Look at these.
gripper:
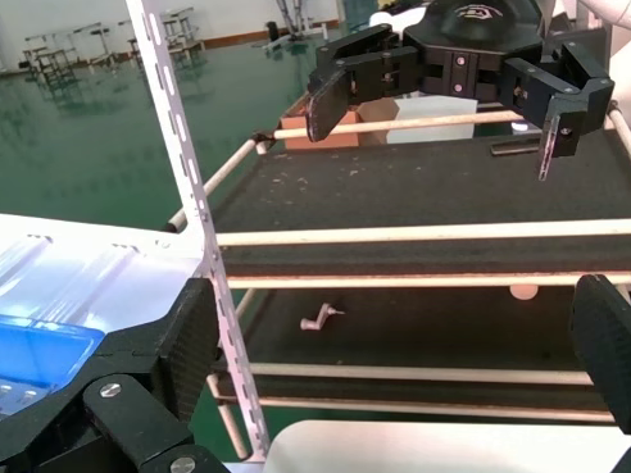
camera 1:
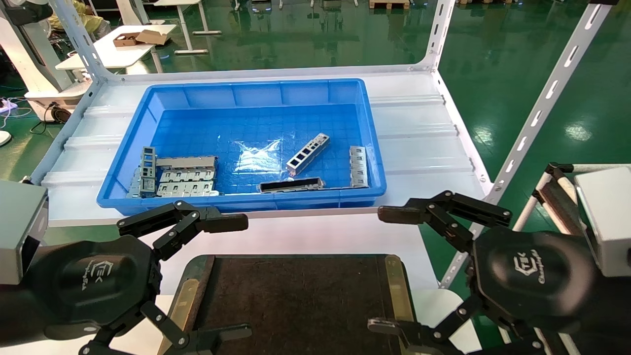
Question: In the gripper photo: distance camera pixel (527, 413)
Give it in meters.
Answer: 1.30 m.

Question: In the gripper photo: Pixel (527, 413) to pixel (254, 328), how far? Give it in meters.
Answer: 0.78 m.

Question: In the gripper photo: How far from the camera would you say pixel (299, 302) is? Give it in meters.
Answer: 1.70 m.

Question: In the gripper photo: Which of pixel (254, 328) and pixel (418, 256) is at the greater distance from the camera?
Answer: Pixel (254, 328).

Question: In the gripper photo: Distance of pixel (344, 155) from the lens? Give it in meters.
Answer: 1.78 m.

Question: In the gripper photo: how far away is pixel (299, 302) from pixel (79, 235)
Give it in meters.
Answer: 1.03 m.

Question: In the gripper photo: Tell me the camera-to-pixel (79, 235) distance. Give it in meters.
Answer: 0.73 m.

